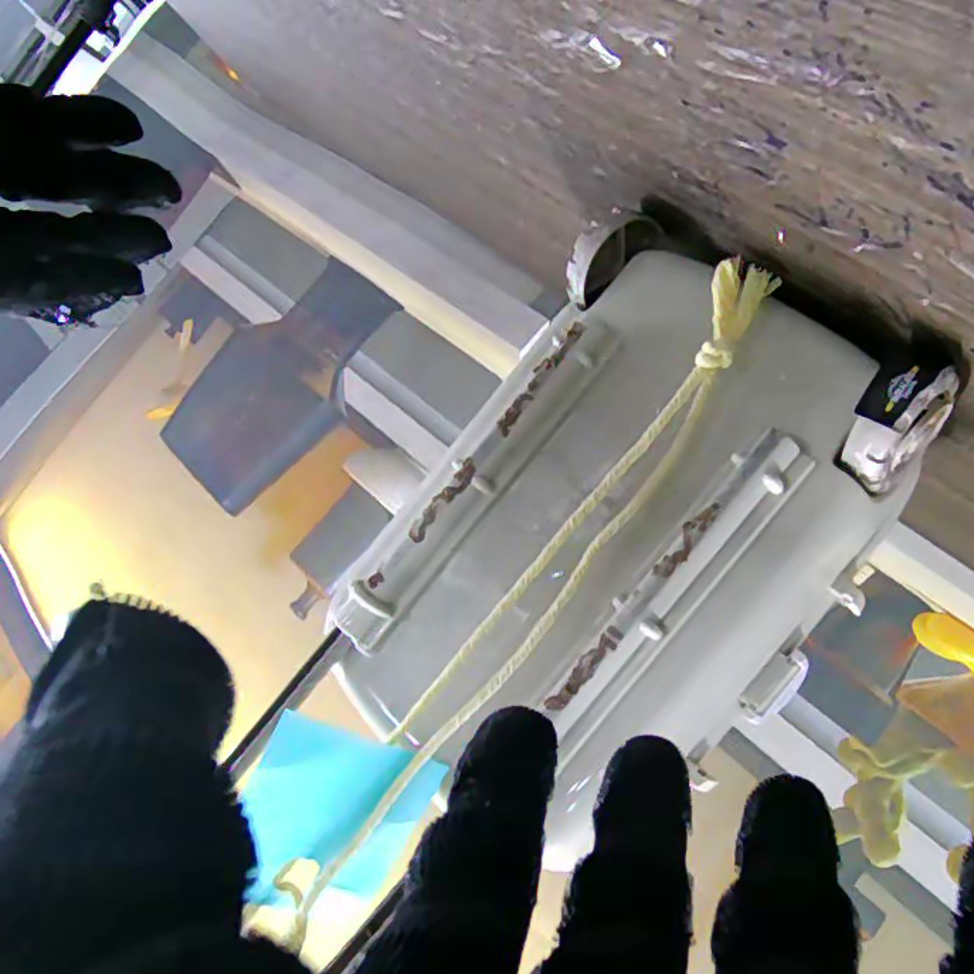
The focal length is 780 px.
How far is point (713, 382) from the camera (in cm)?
33.8
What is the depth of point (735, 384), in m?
0.336
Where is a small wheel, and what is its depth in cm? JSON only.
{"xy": [628, 231], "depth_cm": 36.1}
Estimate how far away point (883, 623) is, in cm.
51.5
